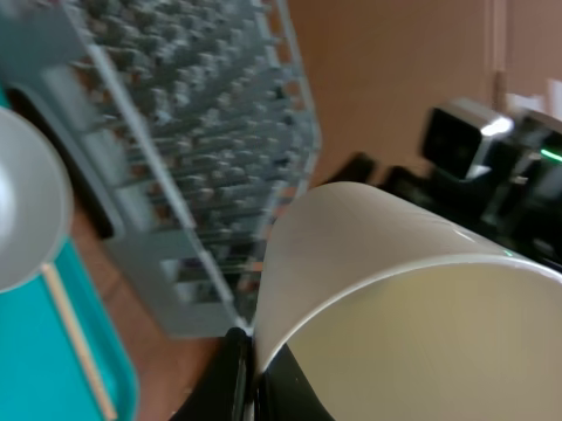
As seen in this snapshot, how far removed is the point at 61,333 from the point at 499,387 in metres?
0.32

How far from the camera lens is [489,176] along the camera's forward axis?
10.17 inches

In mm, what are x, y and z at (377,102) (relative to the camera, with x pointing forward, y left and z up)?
(853, -211, 238)

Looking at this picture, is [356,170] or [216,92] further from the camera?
[216,92]

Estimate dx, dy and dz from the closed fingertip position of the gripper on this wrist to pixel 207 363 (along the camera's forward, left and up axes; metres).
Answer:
(0.406, 0.091, -0.170)

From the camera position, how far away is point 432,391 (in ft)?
0.43

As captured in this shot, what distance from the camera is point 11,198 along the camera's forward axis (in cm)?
26.5

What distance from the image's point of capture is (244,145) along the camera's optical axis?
580 mm

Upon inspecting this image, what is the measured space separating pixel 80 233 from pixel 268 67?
464 millimetres

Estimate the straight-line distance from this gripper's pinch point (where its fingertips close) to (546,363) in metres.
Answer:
0.09

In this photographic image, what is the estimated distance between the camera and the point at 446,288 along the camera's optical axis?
137 mm

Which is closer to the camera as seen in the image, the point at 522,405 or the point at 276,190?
the point at 522,405

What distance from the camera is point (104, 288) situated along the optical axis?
1.172 feet

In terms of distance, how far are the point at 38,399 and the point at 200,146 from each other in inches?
12.92

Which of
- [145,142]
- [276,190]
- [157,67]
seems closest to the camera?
[145,142]

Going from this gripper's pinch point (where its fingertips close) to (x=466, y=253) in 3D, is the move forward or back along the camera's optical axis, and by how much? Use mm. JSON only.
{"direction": "back", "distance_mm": 20}

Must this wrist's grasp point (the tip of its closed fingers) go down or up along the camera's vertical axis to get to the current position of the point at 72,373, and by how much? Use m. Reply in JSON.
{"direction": "down", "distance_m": 0.105}

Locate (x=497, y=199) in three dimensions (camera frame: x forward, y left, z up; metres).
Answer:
(0.273, -0.149, 0.008)

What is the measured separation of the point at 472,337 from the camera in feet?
0.43

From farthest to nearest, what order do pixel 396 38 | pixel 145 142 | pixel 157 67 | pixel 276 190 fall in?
1. pixel 396 38
2. pixel 276 190
3. pixel 157 67
4. pixel 145 142

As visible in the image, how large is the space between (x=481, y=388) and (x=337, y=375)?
46 mm

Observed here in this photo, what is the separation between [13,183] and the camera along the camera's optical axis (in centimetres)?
26.3

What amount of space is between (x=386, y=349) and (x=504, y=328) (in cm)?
4.0

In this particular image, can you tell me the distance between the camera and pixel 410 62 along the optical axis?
0.80m

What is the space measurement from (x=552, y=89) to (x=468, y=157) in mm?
700

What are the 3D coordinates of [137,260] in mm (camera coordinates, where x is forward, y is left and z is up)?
(361, 140, -48)

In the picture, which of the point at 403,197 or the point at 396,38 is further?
the point at 396,38
